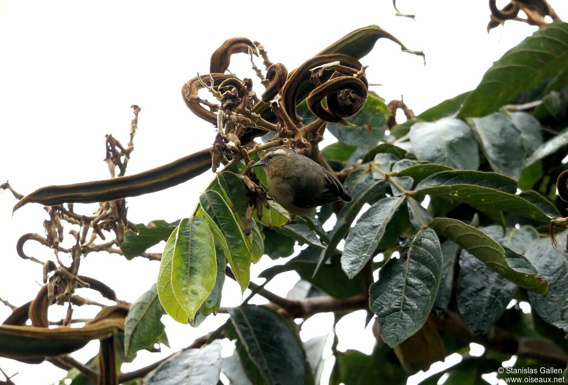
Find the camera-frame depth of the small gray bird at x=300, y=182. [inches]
29.0 in
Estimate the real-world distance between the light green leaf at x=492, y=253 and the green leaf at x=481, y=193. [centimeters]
7.0 cm
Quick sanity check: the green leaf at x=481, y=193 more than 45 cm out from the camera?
yes
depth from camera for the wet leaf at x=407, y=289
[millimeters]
748 mm
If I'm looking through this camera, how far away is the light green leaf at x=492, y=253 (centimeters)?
74.8 cm
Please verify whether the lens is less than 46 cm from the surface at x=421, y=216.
no
